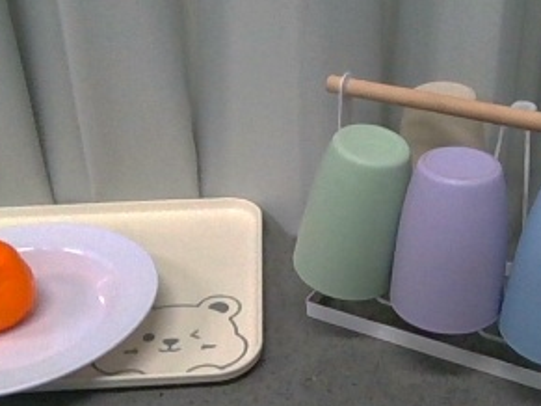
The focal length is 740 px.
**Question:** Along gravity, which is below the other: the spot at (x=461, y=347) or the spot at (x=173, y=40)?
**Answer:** The spot at (x=461, y=347).

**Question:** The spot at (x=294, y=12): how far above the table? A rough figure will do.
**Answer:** 212 millimetres.

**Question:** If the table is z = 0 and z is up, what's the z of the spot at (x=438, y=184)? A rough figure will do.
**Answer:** 159 millimetres.

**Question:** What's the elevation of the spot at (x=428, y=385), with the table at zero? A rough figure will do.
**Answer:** 0 millimetres.

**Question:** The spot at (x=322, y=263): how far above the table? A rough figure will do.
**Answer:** 80 millimetres.

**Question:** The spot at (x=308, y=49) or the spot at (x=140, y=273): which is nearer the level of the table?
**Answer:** The spot at (x=140, y=273).

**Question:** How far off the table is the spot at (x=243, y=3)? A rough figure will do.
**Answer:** 216 millimetres.

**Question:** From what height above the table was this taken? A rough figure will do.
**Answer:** 352 millimetres.

